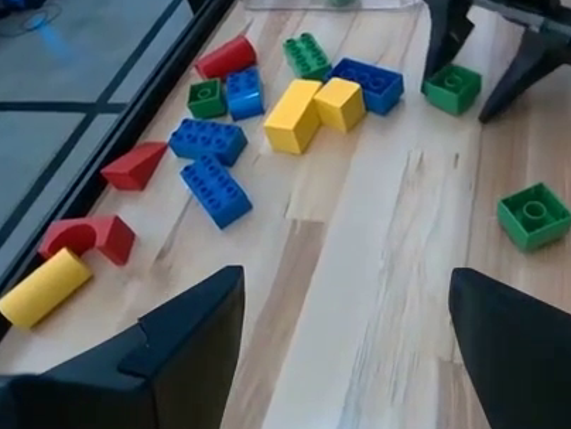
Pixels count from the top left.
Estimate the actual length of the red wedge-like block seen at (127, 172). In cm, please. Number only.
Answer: 5.8
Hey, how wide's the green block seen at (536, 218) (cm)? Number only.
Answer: 3.7
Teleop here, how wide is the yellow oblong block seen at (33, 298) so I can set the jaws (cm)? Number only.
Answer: 2.9
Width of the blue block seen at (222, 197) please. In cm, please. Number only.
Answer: 3.2
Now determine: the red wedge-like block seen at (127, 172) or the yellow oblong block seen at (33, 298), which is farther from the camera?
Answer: red wedge-like block
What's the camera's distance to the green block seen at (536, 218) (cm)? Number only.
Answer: 27.8
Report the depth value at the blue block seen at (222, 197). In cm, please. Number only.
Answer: 35.5
